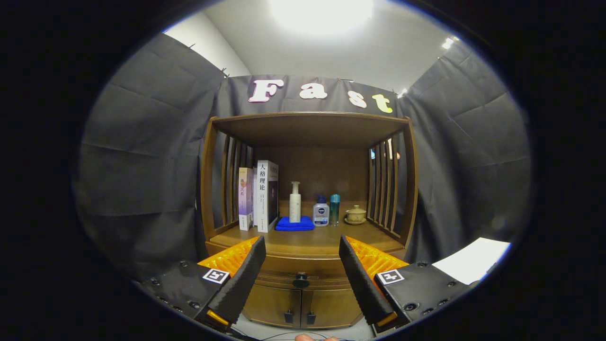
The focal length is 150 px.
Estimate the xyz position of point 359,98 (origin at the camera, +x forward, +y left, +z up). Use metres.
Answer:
(1.084, -0.434, 0.748)

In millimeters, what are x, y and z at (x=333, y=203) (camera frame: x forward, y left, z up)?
(641, -113, -129)

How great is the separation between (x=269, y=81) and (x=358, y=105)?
76.5cm

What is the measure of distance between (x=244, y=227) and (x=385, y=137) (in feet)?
2.04

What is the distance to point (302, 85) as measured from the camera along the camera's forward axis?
1.05 m

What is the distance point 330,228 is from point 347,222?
0.308 feet

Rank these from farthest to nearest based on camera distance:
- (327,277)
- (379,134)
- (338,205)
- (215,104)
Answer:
(215,104) > (338,205) > (379,134) > (327,277)

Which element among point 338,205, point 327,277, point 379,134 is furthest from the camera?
point 338,205

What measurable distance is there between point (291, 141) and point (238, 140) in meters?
0.22

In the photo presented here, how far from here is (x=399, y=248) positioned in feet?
1.11

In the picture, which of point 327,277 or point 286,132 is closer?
point 327,277

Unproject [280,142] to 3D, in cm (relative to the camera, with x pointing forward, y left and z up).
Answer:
(63.1, 11.2, 16.8)

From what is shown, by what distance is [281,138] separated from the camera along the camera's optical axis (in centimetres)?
59.3

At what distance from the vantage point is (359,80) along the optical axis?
4.566ft

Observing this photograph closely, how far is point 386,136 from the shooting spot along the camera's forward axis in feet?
1.62

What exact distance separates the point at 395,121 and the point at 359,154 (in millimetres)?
386

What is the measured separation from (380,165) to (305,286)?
549 mm

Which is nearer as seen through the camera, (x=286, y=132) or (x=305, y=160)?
(x=286, y=132)

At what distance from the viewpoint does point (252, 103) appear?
3.263ft

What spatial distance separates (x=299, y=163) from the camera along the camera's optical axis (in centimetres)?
75.6

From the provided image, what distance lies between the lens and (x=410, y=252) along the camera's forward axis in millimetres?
792

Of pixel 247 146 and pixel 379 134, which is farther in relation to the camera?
pixel 247 146

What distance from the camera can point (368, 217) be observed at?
649 mm
